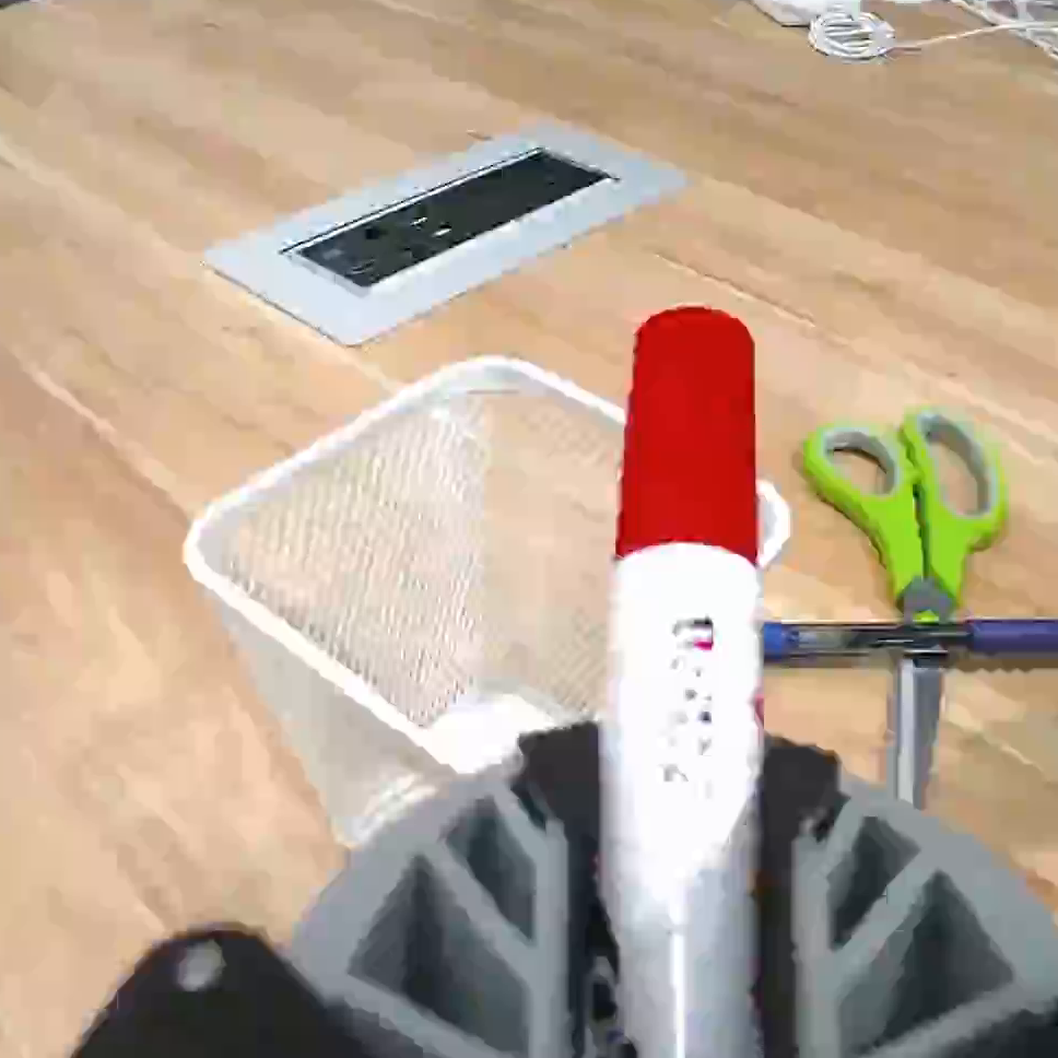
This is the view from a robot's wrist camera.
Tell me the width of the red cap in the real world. The red cap: about 1.6 cm.
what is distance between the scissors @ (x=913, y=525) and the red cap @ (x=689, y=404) About 26.7 cm.
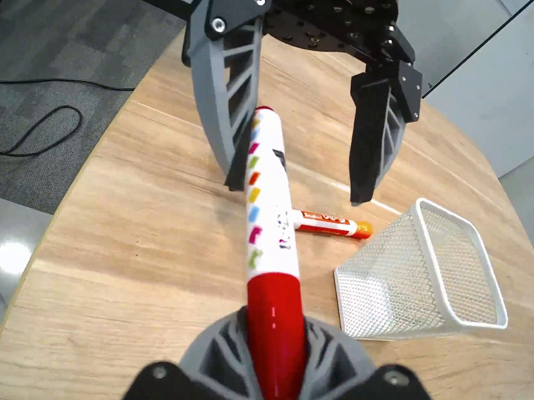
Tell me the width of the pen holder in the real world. The pen holder: about 9.2 cm.
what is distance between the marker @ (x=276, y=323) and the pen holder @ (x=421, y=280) About 15.0 cm.
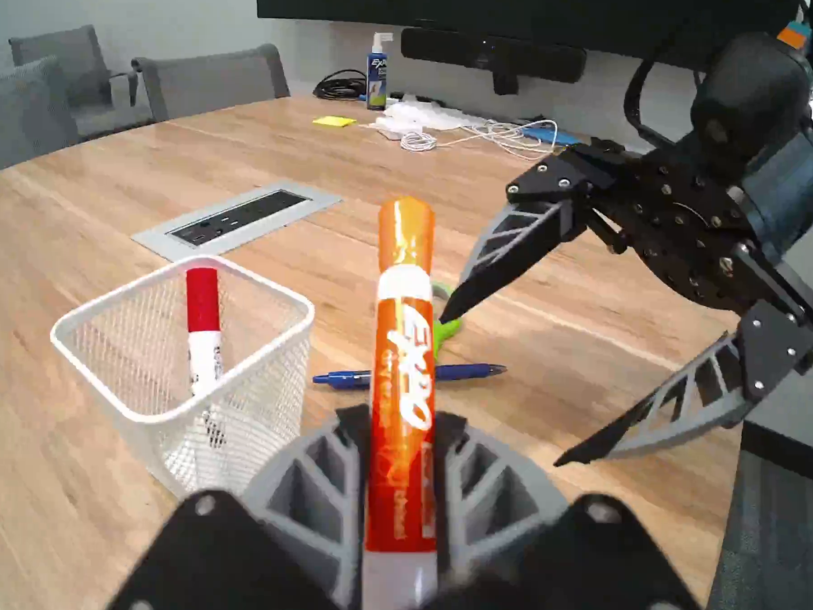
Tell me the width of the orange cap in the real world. The orange cap: about 1.7 cm.
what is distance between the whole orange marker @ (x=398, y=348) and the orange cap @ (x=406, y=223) About 4.4 cm.
